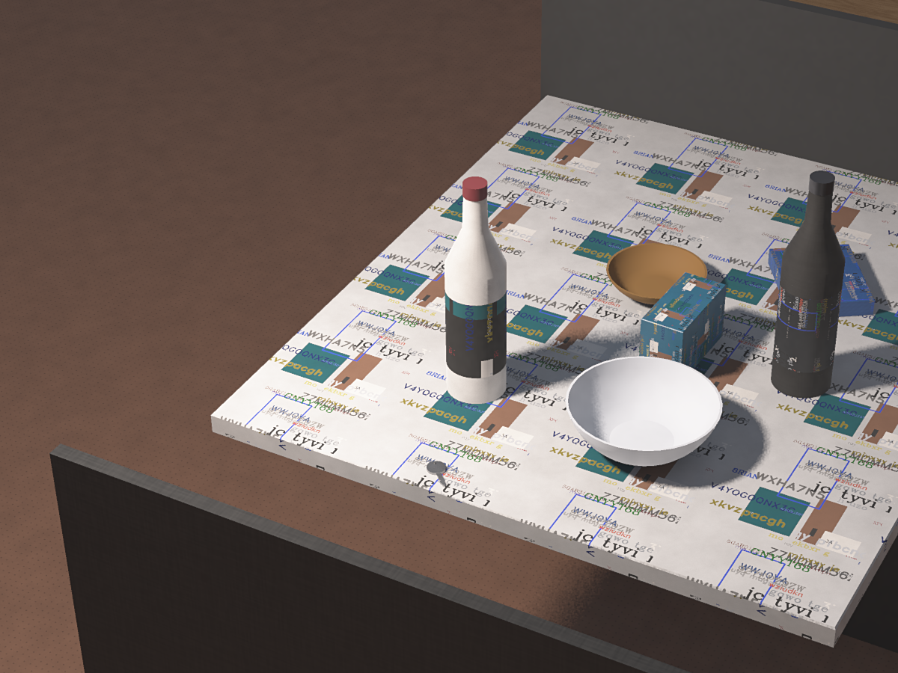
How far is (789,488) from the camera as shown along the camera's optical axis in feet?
8.054

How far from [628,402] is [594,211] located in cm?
47.5

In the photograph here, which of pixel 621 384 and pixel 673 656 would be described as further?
pixel 673 656

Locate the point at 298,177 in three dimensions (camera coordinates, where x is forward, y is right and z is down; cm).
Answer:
(480.3, -35.0, -36.9)

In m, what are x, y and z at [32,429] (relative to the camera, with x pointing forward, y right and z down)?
(4.036, -0.813, 0.182)

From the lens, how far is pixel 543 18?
317.9 centimetres

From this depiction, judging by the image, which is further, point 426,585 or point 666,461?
point 666,461

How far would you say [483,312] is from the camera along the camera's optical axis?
2.520m

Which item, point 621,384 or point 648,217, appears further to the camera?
point 648,217

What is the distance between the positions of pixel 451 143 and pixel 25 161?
100.7 cm

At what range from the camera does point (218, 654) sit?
7.724 feet

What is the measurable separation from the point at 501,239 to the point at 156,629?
0.817 metres

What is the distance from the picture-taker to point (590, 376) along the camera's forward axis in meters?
2.553

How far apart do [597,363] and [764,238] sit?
0.386 m

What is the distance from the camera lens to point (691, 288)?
2658mm

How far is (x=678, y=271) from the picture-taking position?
282.1 cm

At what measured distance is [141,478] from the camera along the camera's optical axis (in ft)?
7.462
